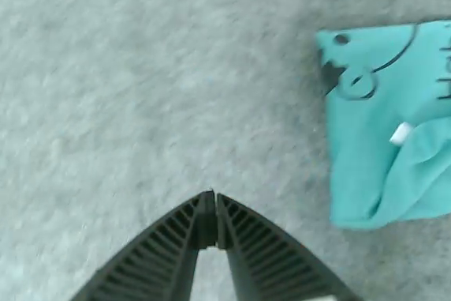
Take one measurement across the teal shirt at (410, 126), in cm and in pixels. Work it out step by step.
Actual size ≈ 13.4 cm
Edge pixels: (402, 25), (418, 217)
Apparent size = √((418 − 402)² + (217 − 25)²) = 193 px
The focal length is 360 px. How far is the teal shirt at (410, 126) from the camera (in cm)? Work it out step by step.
Distance from the camera = focal length × actual size ÷ apparent size = 360 × 13.4 ÷ 193 = 25.0 cm
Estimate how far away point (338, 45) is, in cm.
25.4
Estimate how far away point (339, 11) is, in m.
0.28
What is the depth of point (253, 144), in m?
0.28
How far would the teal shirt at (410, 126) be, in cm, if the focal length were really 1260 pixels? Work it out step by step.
Distance from the camera = focal length × actual size ÷ apparent size = 1260 × 13.4 ÷ 193 = 87.5 cm
